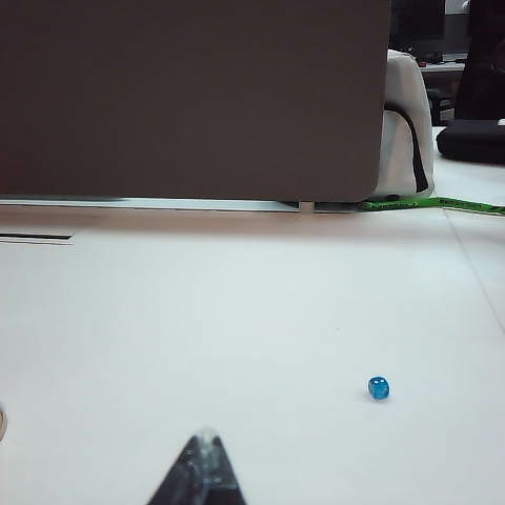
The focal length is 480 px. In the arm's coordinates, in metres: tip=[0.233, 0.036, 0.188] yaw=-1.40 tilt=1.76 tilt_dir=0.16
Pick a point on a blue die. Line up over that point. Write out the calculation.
Blue die: at (379, 388)
Where the gripper would land: below the picture
Offset right in the picture ≈ 0.092 m
Offset up in the picture ≈ 0.215 m
Picture right, in the arm's axes = (cos(yaw), sin(yaw)) = (cos(-1.40), sin(-1.40)) = (0.170, -0.985)
Picture up, in the arm's axes = (-sin(yaw), cos(yaw)) = (0.985, 0.170)
Move = offset right · picture right + offset up · picture up = 0.092 · (0.170, -0.985) + 0.215 · (0.985, 0.170) = (0.227, -0.054) m
Goal = tip + move = (0.233, 0.036) + (0.227, -0.054) = (0.460, -0.018) m
Distance to move = √(0.227² + (-0.054)²) = 0.233 m
Lined up already (within 0.02 m)? 0.233 ≥ 0.02, so no
